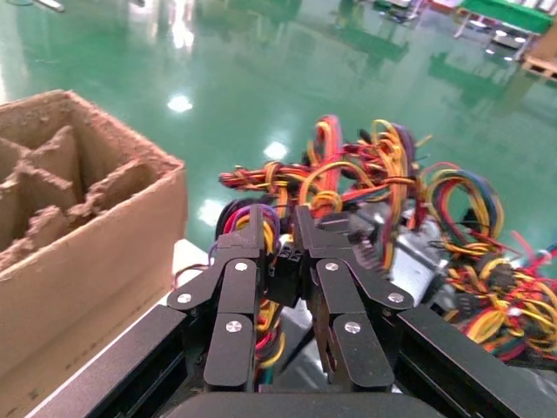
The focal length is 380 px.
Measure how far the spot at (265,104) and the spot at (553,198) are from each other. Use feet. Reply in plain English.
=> About 7.4 ft, straight-line.
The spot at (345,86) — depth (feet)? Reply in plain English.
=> Around 11.5 ft.
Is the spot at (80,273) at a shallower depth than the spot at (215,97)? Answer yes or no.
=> yes
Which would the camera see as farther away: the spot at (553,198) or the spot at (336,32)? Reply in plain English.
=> The spot at (336,32) is further away.
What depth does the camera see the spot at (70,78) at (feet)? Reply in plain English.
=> I'd say 8.4 ft.
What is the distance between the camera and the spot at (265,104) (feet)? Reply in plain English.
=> The camera is 9.5 ft from the spot at (265,104).
